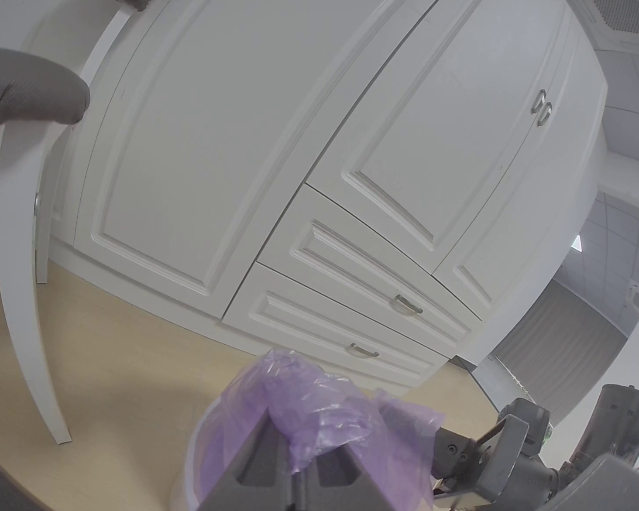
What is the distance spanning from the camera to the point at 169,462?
8.58 inches

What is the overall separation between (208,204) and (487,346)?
8.060 ft

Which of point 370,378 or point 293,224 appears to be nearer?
point 293,224

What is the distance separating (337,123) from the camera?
38.2 centimetres

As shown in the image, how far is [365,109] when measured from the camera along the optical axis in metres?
0.381

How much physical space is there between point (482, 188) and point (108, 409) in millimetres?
902

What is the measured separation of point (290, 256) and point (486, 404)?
214.8 centimetres

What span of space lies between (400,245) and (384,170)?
17.0cm

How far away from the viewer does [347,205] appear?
1.465 ft

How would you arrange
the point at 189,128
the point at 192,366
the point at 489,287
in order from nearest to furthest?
the point at 189,128
the point at 192,366
the point at 489,287

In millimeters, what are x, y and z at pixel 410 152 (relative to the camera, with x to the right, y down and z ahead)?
(183, -208, 428)

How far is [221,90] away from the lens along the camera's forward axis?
319 mm

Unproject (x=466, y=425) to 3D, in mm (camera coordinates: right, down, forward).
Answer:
(856, 907, 926)

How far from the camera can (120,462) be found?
16.8 cm

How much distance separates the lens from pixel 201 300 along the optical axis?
462 mm

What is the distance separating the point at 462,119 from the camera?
418 millimetres

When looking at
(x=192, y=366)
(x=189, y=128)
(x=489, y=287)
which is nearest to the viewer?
(x=189, y=128)

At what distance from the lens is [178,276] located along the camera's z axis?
0.433 meters

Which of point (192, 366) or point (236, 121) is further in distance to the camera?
point (192, 366)

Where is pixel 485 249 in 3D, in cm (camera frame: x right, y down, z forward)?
(47.3, -2.7, 57.2)

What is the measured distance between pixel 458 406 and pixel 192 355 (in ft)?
4.893

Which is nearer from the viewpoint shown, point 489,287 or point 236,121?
point 236,121

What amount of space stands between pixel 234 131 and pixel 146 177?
0.609ft
